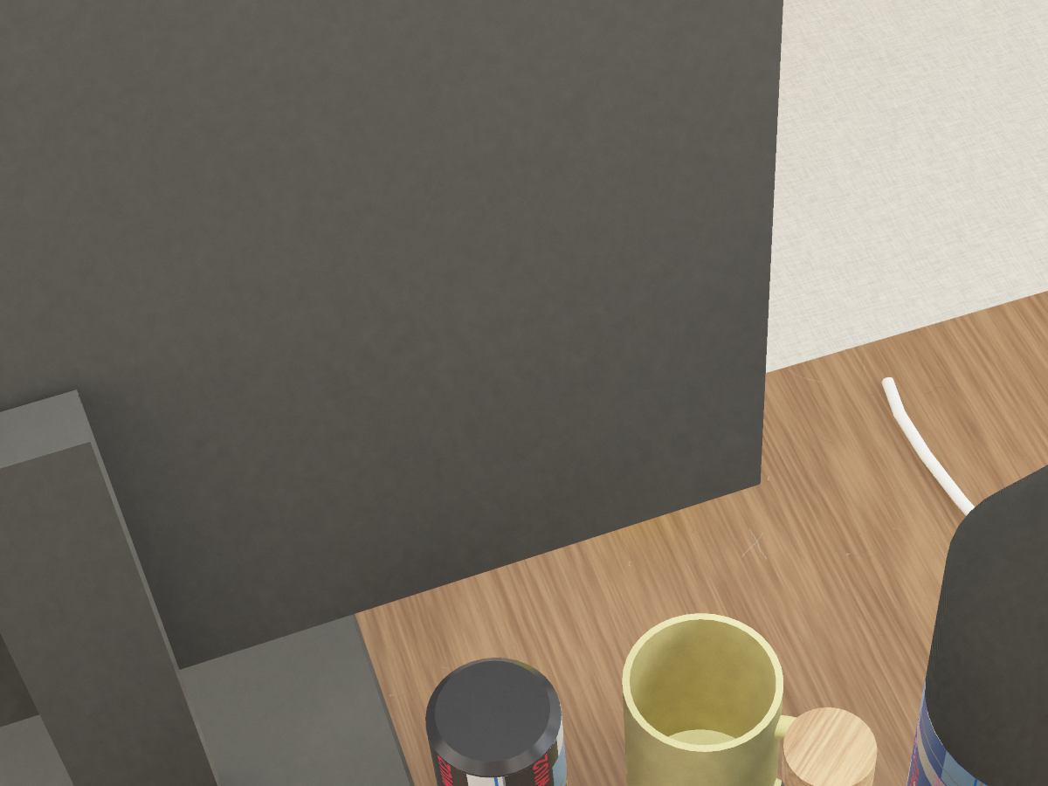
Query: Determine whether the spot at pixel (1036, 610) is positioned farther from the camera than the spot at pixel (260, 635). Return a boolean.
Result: False
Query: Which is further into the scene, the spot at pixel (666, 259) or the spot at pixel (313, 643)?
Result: The spot at pixel (313, 643).
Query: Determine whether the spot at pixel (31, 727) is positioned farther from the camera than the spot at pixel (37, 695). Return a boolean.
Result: True
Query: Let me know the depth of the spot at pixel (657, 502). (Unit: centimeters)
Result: 86.6 cm.
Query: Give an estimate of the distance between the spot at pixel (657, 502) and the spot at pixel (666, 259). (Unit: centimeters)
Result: 15.1 cm.
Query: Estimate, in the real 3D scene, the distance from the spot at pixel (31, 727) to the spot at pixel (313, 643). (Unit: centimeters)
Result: 13.5 cm.
